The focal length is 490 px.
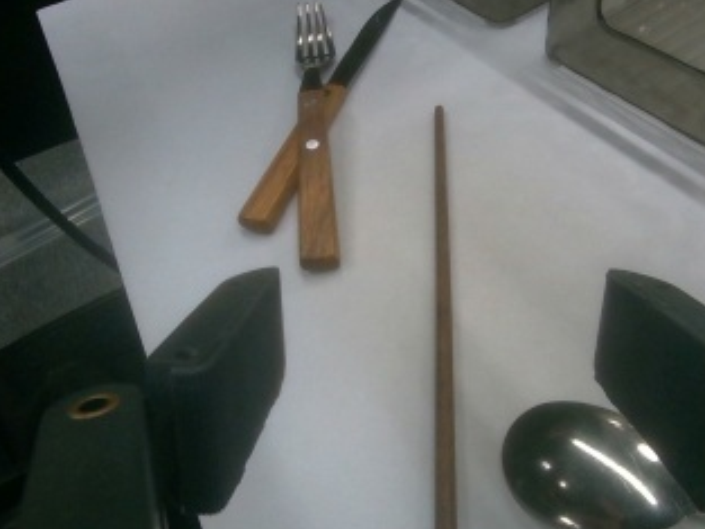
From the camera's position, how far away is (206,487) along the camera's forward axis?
0.228ft

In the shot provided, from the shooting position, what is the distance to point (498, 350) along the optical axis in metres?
0.170

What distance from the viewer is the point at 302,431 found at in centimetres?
16.9

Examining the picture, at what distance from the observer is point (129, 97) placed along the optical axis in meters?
0.312

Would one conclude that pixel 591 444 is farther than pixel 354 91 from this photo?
No

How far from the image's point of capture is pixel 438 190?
0.711 feet

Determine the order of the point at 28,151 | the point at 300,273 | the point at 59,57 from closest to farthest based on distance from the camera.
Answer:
the point at 300,273
the point at 59,57
the point at 28,151

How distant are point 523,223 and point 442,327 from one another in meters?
0.058

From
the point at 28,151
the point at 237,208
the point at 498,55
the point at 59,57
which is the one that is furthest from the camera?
the point at 28,151

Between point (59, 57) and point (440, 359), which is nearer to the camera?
point (440, 359)

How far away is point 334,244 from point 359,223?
2.2cm

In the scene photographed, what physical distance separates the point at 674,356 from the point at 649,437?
0.054 ft

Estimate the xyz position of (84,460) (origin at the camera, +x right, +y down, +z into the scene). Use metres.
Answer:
(-0.030, 0.022, 0.058)

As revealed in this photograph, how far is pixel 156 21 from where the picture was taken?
36.4 cm

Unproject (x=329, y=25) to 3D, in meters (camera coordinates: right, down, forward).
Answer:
(-0.014, -0.154, 0.318)

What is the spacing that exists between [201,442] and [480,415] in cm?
11.3

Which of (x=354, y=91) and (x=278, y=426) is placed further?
(x=354, y=91)

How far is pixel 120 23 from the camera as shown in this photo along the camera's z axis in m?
0.373

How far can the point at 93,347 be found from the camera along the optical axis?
36.7 cm

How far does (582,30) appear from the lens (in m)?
0.222

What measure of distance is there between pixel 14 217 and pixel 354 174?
4.621 ft

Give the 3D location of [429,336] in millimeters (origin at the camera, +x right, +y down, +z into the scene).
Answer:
(29, 27, 179)

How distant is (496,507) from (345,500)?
1.83 inches
